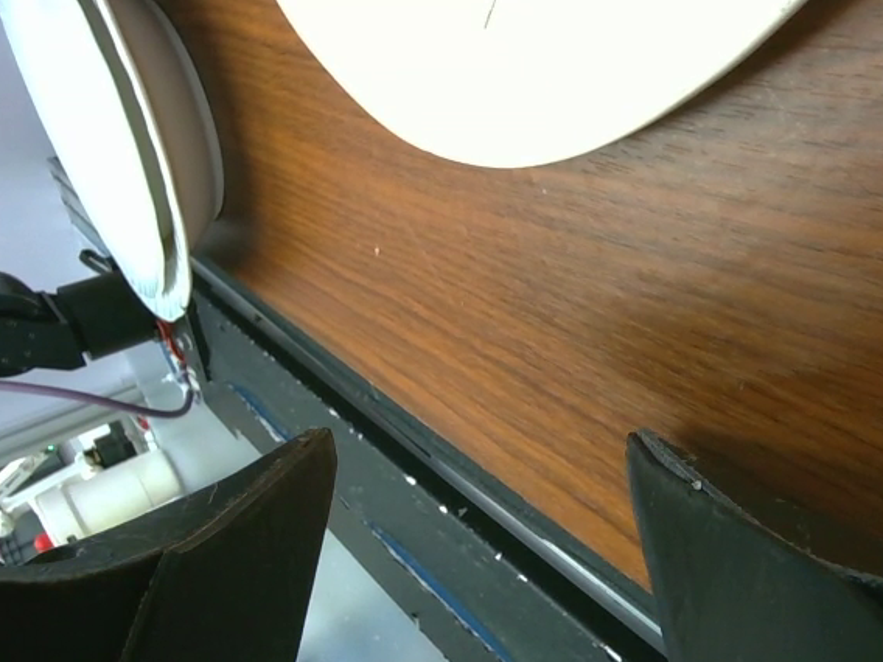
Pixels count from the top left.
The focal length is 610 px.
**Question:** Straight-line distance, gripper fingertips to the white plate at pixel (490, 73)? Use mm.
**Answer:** approx. 85 mm

